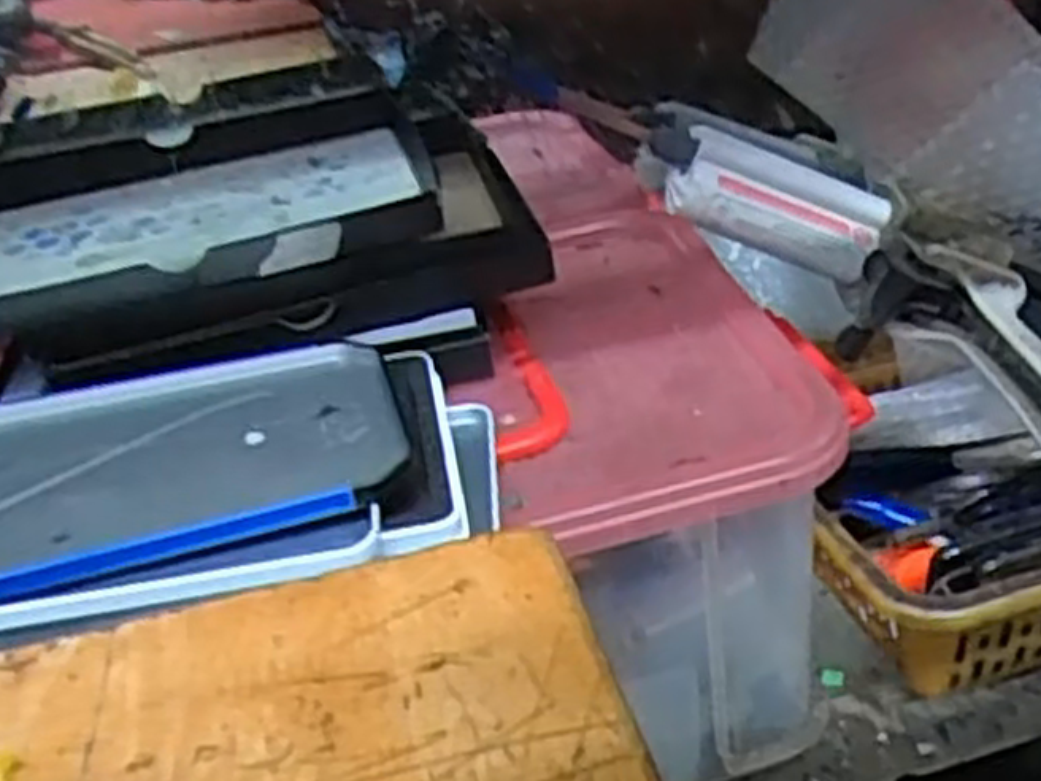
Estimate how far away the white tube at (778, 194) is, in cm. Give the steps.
Edge pixels: (670, 165), (875, 250)
True span ≈ 10.1 cm
Apparent span = √((875 − 670)² + (250 − 165)²) = 222 px
Focal length ≈ 1260 px
Depth = focal length × true span ÷ apparent span = 1260 × 10.1 ÷ 222 = 57.3 cm
